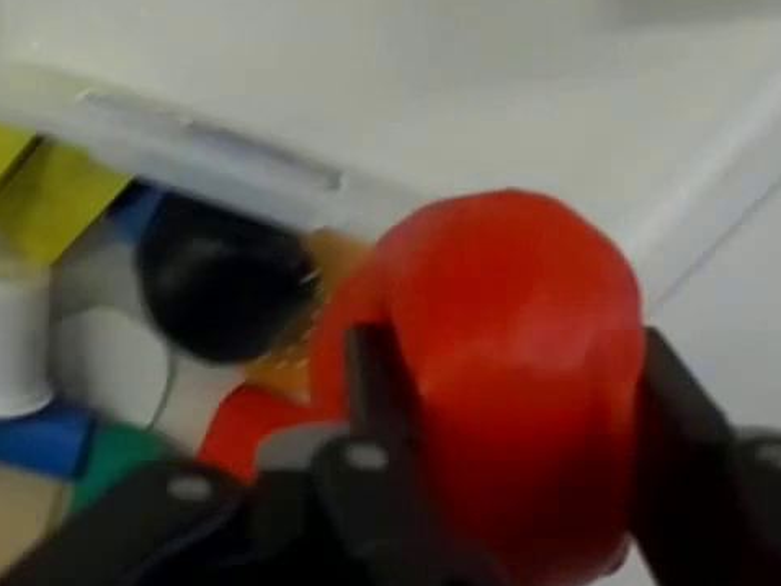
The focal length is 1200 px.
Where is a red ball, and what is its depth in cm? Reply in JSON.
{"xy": [500, 286], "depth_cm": 15.4}
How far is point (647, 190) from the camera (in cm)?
41.0
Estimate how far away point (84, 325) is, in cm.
43.5
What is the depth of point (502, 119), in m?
0.403
